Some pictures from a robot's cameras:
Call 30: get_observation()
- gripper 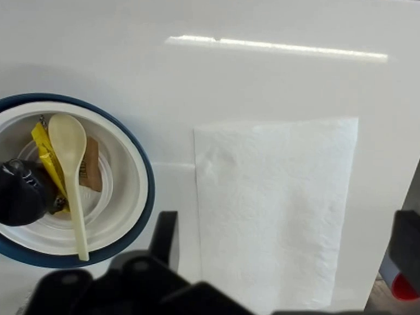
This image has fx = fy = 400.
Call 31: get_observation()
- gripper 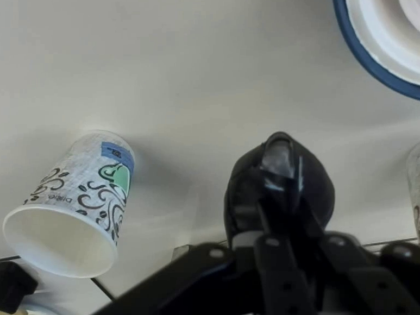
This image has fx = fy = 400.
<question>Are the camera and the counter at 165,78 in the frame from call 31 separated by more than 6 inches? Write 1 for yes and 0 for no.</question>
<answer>1</answer>
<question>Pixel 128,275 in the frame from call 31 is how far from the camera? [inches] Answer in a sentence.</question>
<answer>The camera is separated from pixel 128,275 in the frame from call 31 by 21 inches.</answer>
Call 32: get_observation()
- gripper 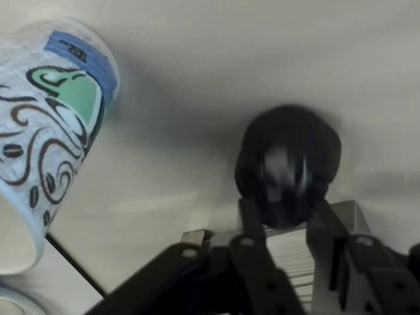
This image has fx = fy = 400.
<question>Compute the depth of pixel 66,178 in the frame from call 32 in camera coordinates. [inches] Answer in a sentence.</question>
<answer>The photo places pixel 66,178 in the frame from call 32 at a depth of 7 inches.</answer>
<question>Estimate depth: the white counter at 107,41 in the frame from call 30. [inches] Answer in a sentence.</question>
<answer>The white counter at 107,41 in the frame from call 30 sits 15 inches from the camera.</answer>
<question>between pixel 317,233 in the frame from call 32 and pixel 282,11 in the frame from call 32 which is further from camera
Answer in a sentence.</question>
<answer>Of pixel 317,233 in the frame from call 32 and pixel 282,11 in the frame from call 32, the more distant from the viewpoint is pixel 282,11 in the frame from call 32.</answer>
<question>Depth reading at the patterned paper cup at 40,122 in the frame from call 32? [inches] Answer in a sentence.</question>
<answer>The camera's distance to the patterned paper cup at 40,122 in the frame from call 32 comes out to 6 inches.</answer>
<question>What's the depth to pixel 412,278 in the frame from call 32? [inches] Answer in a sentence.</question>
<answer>The camera is separated from pixel 412,278 in the frame from call 32 by 4 inches.</answer>
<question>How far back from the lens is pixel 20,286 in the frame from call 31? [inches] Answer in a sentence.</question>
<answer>The distance between the lens and pixel 20,286 in the frame from call 31 is 21 inches.</answer>
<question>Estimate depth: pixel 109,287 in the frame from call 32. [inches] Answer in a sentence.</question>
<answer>From the lens, pixel 109,287 in the frame from call 32 is about 16 inches away.</answer>
